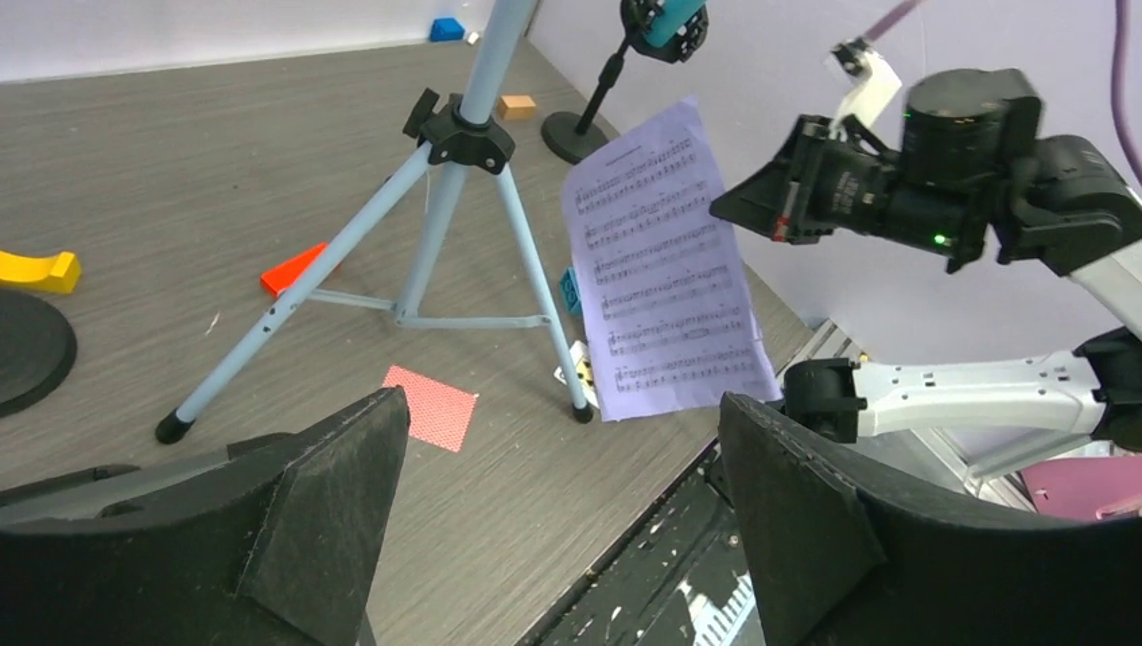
Do you know how wide the sheet-music page is (cm)?
Answer:
16.8 centimetres
Between the sheet-music page and the leg seen at x=173, y=429, what's closest to the camera?
Answer:
the leg
Need to know how long the sheet-music page is before moving on. Answer in cm.
Answer:
26.9 centimetres
Using depth, how far is the leg seen at x=173, y=429 from the sheet-music page seen at x=660, y=272 (cm)?
Answer:
43.7 centimetres
